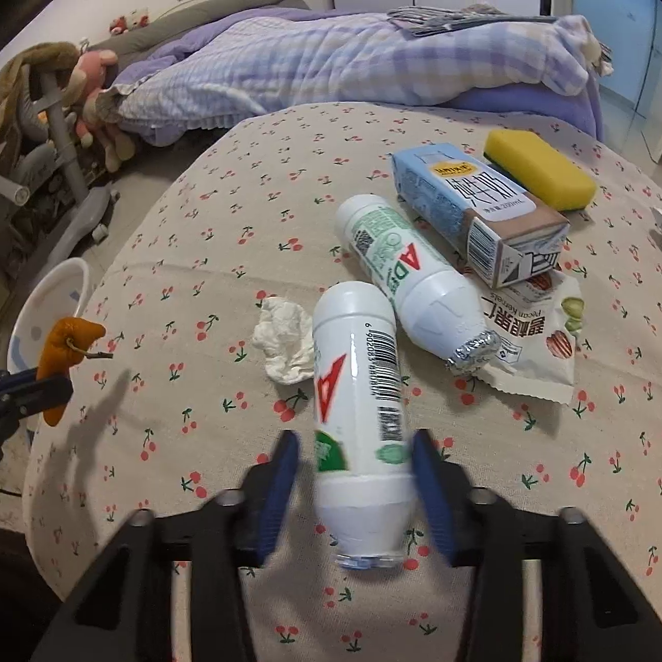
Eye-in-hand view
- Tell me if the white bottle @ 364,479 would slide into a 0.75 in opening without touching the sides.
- no
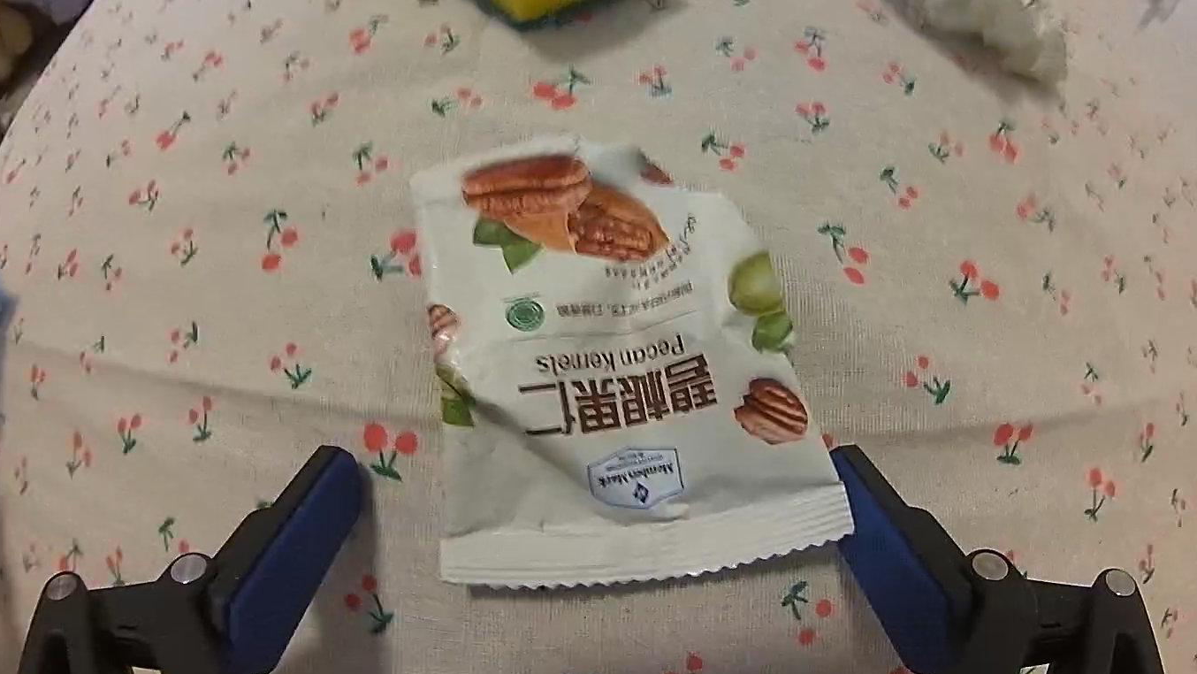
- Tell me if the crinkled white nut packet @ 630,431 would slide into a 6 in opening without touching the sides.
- yes
